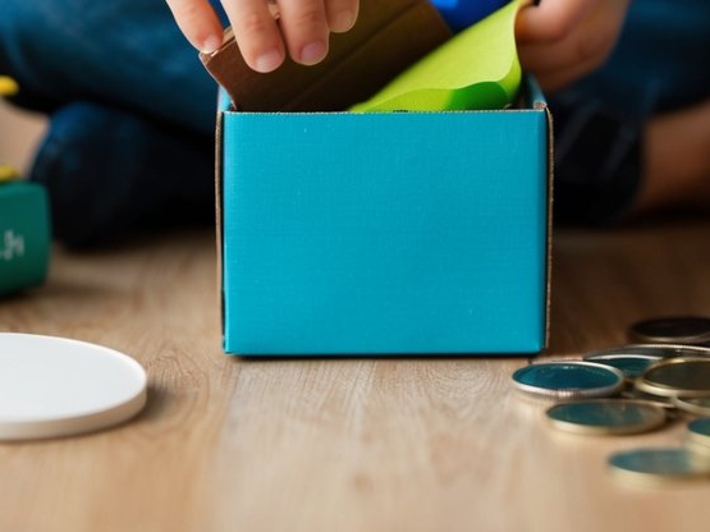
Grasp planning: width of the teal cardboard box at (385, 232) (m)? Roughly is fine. Somewhere near 0.10 metres.
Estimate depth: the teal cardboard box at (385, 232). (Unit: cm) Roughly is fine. Maybe 71 centimetres.
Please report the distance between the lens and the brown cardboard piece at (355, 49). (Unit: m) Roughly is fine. Depth: 0.75 metres.
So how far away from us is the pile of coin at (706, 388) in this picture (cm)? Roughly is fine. 68 centimetres.
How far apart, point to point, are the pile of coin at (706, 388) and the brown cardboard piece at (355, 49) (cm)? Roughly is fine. 15 centimetres or so.
